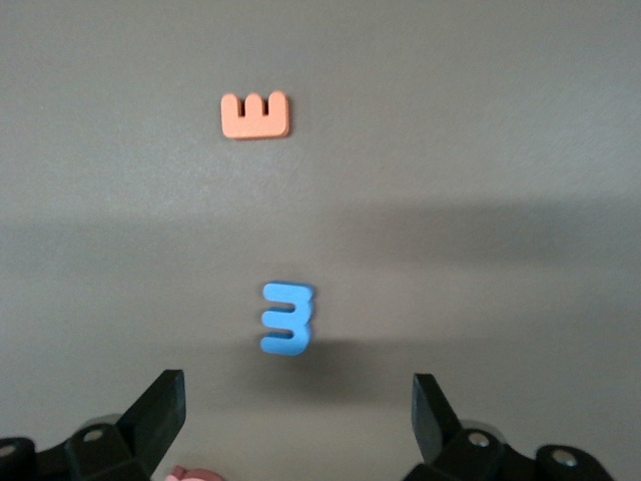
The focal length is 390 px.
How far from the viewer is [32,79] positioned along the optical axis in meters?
0.201

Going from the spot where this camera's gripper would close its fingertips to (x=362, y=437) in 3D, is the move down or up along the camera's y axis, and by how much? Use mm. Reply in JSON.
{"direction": "down", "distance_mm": 42}

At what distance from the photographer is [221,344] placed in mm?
209

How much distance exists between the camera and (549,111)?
0.181 m

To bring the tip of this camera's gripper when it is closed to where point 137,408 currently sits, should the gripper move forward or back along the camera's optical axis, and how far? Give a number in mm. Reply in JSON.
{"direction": "back", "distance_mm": 44}

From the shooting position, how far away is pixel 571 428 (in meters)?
0.198

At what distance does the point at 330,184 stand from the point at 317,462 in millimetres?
151

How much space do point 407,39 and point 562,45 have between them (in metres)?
0.071

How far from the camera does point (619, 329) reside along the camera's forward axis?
0.623 feet

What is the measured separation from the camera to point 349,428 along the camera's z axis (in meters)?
0.209

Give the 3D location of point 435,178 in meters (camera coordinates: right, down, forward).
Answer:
(0.054, -0.032, 0.189)

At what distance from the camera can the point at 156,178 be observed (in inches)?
7.92

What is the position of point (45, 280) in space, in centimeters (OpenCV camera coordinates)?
(-15.5, 2.0, 21.4)

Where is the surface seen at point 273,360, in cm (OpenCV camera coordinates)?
(-2.7, 6.2, 20.8)

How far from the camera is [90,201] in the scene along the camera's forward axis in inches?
8.11

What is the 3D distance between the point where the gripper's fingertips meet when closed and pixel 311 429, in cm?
6.0

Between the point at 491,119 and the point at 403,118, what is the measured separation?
0.136 ft

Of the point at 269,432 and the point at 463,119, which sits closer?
the point at 463,119

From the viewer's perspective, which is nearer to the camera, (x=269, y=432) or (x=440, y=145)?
(x=440, y=145)

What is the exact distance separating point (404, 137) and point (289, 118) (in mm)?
57

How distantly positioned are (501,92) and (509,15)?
34 millimetres

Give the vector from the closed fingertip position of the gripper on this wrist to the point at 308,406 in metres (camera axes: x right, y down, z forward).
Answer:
(0.002, 0.025, 0.045)

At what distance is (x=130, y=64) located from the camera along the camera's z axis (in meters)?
0.195

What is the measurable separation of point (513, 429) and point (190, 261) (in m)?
0.190

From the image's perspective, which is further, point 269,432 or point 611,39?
point 269,432
